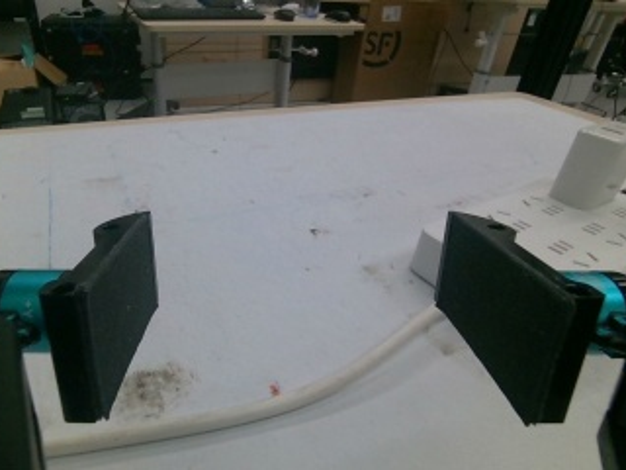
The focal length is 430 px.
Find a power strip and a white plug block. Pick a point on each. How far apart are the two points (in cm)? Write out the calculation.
Power strip: pixel (615, 237), depth ≈ 25.5 cm
White plug block: pixel (607, 145), depth ≈ 26.8 cm
Gap in the image plane ≈ 5.9 cm
Depth gap = 26.8 - 25.5 = 1.3 cm
Total distance = sqrt(gap in the image plane^2 + depth gap^2) = sqrt(5.9^2 + 1.3^2) = 6.0 cm
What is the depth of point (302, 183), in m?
0.360
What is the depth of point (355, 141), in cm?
44.7
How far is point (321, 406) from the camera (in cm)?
18.3
